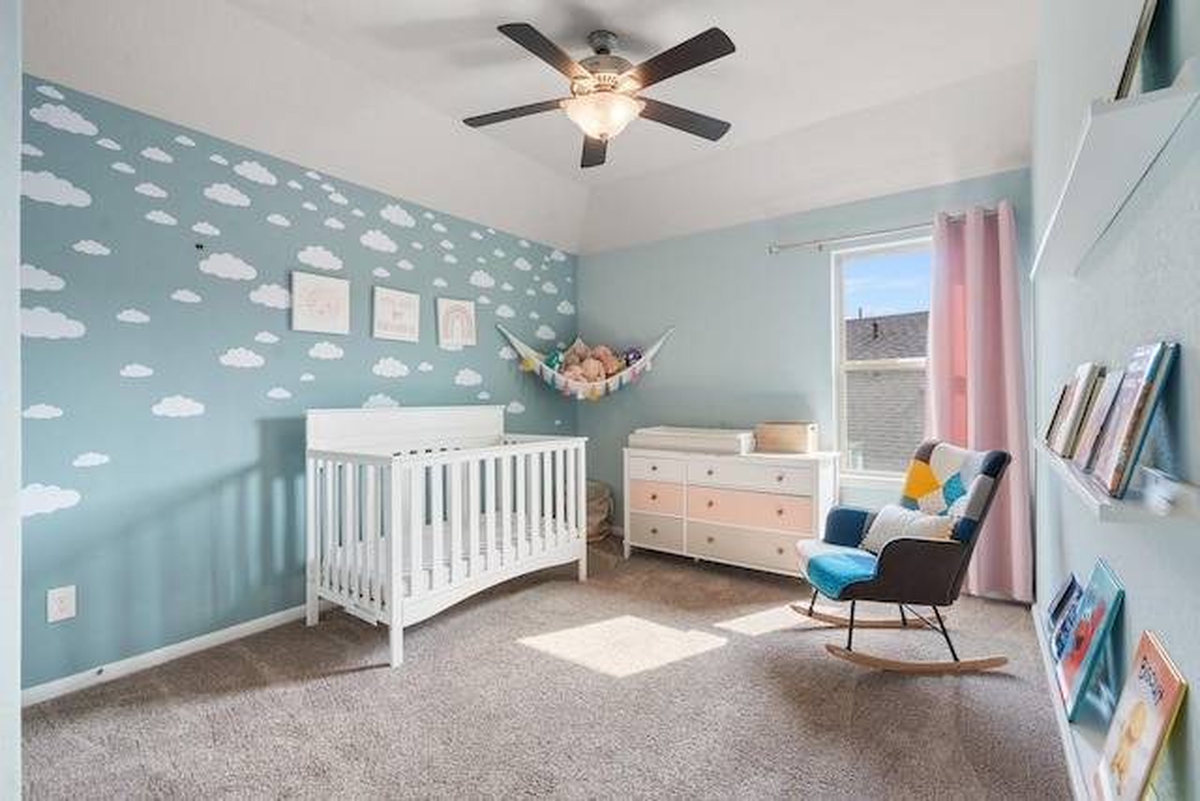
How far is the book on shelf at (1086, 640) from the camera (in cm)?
127.8
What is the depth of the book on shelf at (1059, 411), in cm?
145.2
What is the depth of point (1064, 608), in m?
1.64
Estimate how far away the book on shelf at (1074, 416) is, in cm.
119.1
